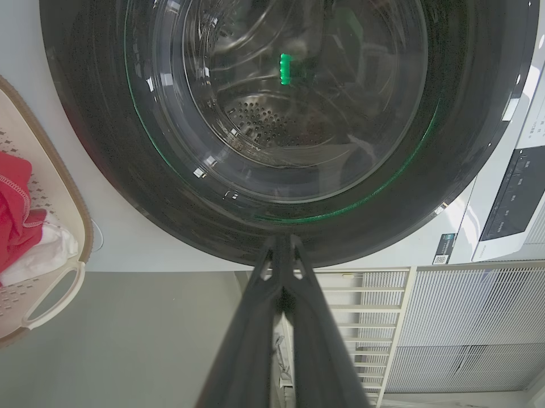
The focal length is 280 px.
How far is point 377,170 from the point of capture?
1.145ft

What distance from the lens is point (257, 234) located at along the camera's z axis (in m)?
0.391

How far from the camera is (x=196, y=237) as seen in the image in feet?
1.295

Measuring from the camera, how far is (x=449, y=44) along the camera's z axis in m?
0.262

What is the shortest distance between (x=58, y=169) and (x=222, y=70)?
271 mm

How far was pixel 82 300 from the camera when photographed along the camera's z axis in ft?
1.940

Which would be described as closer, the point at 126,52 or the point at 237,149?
the point at 126,52

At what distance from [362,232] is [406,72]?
0.652ft

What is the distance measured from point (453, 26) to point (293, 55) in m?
0.168

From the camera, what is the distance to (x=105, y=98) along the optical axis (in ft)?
0.989

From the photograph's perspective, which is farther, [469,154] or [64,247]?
[64,247]

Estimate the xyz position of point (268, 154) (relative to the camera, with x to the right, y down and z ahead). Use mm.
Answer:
(-4, -69, 391)

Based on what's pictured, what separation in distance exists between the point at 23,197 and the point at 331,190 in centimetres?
37.7

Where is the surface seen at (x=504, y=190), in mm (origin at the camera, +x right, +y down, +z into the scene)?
(322, -19, 365)

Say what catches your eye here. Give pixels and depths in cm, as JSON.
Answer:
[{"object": "basket", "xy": [4, 130], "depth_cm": 35.2}]

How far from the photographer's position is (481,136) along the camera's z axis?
0.918 feet

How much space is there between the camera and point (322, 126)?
36.6cm
